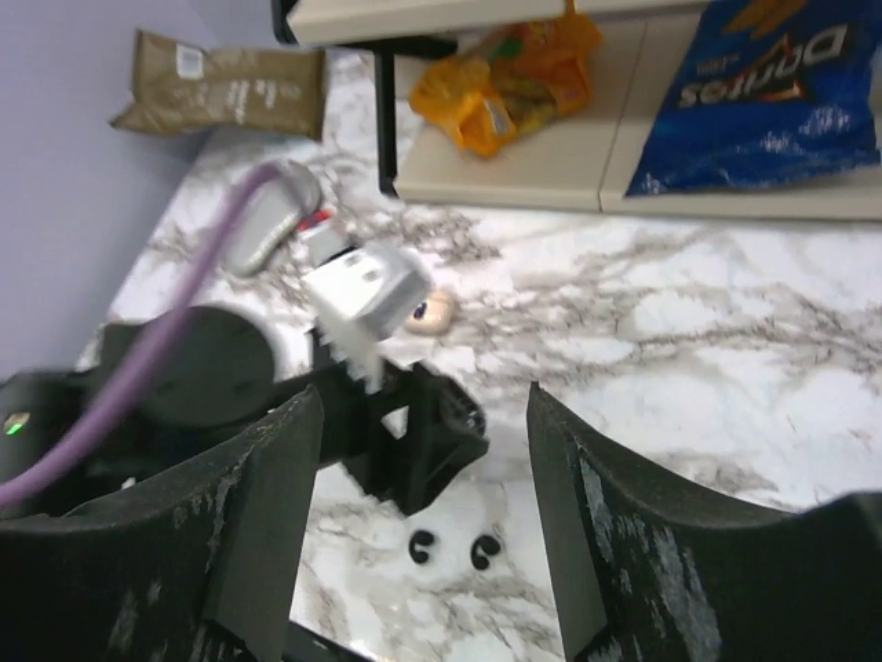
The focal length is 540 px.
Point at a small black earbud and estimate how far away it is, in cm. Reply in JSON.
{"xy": [485, 548], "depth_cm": 42.4}
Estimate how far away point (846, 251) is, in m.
0.43
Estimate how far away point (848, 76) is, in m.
0.38
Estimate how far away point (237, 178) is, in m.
0.78
